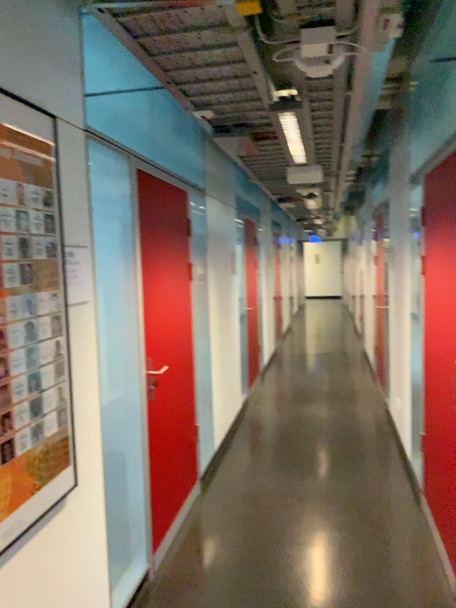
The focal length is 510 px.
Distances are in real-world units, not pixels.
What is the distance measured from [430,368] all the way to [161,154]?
240 centimetres

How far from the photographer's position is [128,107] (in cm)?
392

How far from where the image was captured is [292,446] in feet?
14.5

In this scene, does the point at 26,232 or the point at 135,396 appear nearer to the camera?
the point at 26,232

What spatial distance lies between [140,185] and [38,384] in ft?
4.35

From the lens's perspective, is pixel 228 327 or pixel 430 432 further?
pixel 228 327

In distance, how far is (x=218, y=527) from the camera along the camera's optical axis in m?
3.12

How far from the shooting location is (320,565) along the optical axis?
106 inches

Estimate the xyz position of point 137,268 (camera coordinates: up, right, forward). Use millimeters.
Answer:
(144, -443, 2525)

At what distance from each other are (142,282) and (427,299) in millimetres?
1575

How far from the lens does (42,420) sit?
1609mm

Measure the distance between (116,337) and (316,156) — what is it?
1.69 m

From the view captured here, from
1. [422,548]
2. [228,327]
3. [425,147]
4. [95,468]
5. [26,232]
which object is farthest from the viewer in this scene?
[228,327]

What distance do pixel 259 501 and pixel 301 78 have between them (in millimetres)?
2661

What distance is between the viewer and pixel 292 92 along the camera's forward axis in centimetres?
212

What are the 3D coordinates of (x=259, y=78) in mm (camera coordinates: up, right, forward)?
(825, 120, 1917)

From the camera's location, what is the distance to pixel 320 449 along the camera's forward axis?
14.3ft

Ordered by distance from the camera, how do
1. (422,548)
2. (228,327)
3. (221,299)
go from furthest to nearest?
(228,327) → (221,299) → (422,548)

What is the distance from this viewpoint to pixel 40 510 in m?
1.59

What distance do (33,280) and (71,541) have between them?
953 millimetres

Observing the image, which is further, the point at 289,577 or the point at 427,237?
the point at 427,237

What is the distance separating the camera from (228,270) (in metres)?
4.73

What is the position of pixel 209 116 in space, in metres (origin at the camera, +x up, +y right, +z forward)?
(0.86, -0.09, 2.42)
